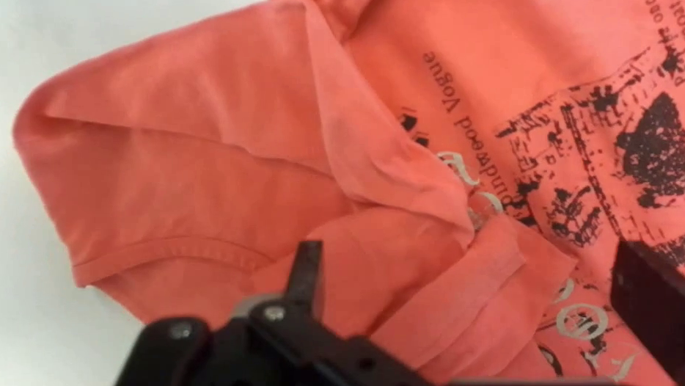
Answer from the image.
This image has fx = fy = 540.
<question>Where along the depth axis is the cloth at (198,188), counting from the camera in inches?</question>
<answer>Approximately 11.9in.</answer>
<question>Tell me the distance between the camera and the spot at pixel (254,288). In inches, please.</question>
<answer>Approximately 12.3in.</answer>
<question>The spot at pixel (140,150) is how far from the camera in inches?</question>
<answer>Approximately 11.9in.</answer>
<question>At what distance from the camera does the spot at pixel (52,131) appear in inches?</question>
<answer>Approximately 11.6in.</answer>
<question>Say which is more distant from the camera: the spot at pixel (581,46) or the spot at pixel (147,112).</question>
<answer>The spot at pixel (147,112).</answer>
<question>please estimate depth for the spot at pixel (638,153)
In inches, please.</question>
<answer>Approximately 9.9in.</answer>
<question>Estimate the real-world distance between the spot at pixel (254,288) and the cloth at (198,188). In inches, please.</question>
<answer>Approximately 2.5in.</answer>
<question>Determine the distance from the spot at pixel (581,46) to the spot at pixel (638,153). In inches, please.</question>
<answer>Approximately 2.3in.</answer>
